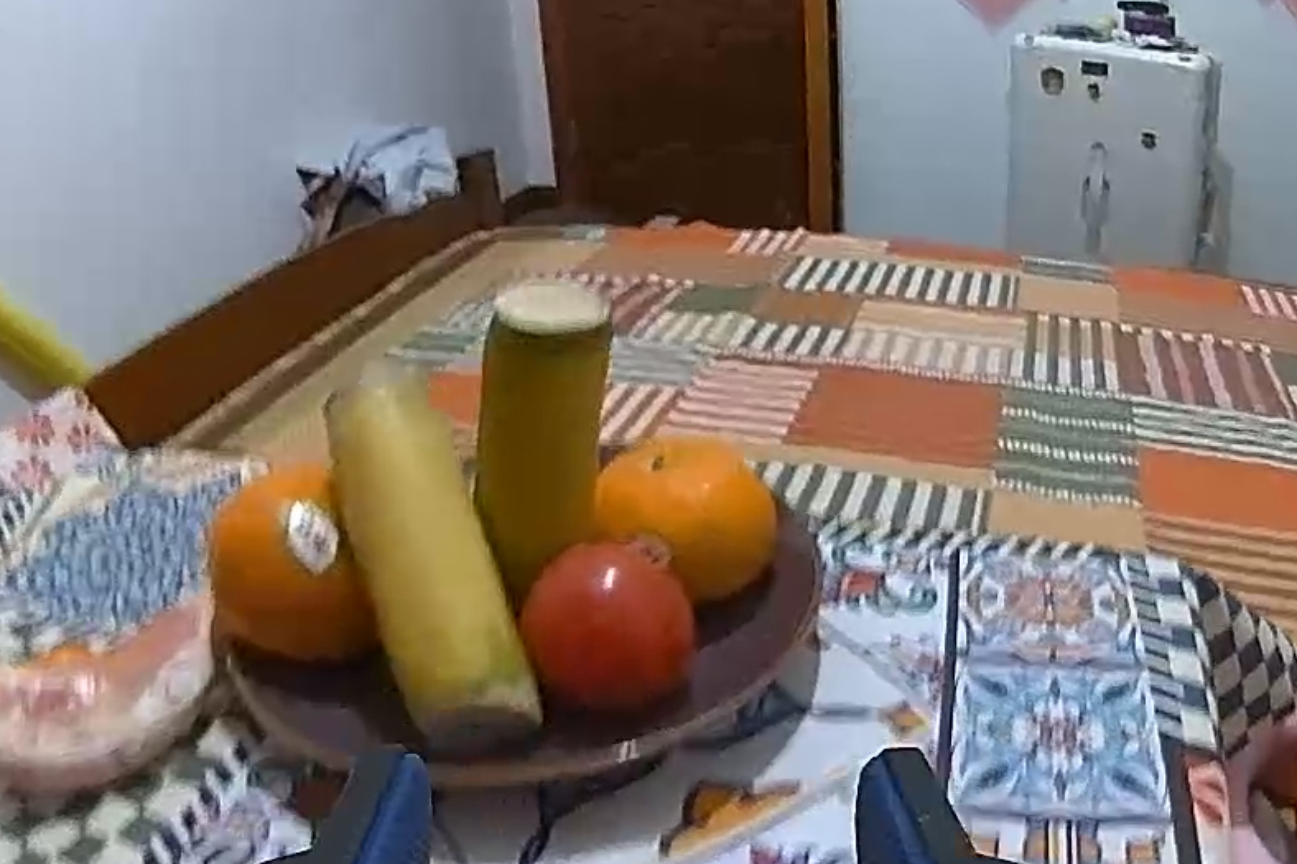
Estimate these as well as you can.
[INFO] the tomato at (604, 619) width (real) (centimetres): 4.7
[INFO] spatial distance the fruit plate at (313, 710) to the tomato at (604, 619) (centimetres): 9.7
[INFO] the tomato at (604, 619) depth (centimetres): 26.8
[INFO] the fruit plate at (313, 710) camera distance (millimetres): 293
